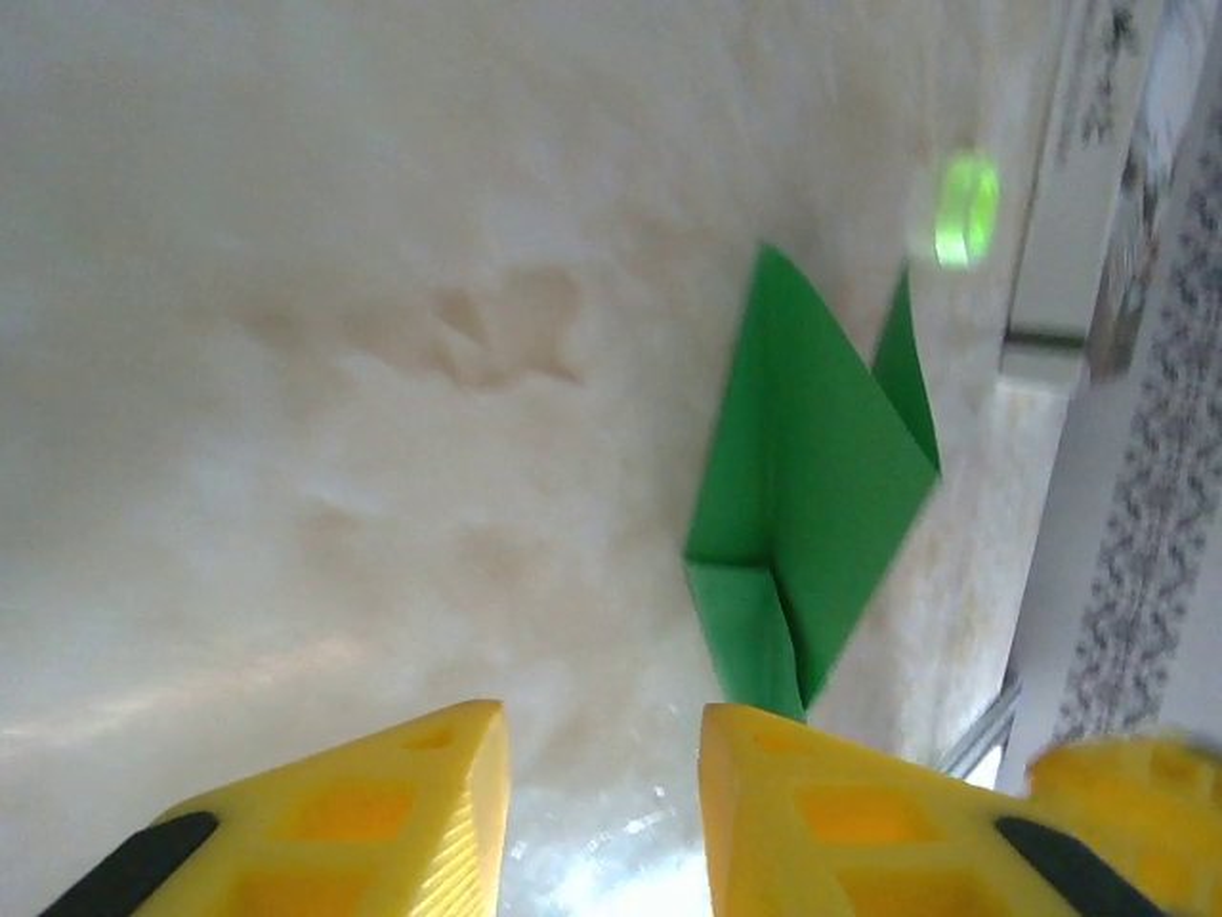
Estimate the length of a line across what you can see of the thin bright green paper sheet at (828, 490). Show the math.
True span ≈ 6.3 cm
Opposite edges: (709, 461), (917, 513)
Span in pixels = √((917 - 709)² + (513 - 461)²) = 214 px
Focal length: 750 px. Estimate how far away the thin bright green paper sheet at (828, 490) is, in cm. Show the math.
Depth = focal length · true span / span in pixels = 750 · 6.3 / 214 = 22.1 cm
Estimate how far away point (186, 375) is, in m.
0.115
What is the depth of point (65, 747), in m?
0.113
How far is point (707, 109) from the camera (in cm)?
19.1
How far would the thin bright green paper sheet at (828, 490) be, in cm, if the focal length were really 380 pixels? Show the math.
Depth = focal length · true span / span in pixels = 380 · 6.3 / 214 = 11.2 cm
